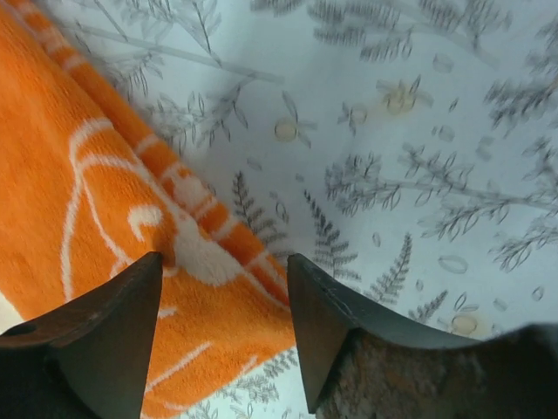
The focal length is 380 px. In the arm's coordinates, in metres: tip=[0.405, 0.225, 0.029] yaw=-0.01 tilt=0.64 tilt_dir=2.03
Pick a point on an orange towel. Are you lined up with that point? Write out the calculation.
Orange towel: pixel (0, 140)
Where the gripper would land if it went straight down: (231, 248)
Offset right in the picture ≈ -0.111 m
Offset up in the picture ≈ 0.041 m
Picture right, in the arm's axes = (cos(yaw), sin(yaw)) = (cos(-0.01), sin(-0.01)) = (1.000, -0.010)
Picture up, in the arm's axes = (-sin(yaw), cos(yaw)) = (0.010, 1.000)
Move = offset right · picture right + offset up · picture up = -0.111 · (1.000, -0.010) + 0.041 · (0.010, 1.000) = (-0.111, 0.042) m
Goal = tip + move = (0.405, 0.225) + (-0.111, 0.042) = (0.294, 0.267) m
Length of the move = √((-0.111)² + 0.042²) = 0.119 m
Lined up (within 0.02 m)? 0.119 ≥ 0.02, so no
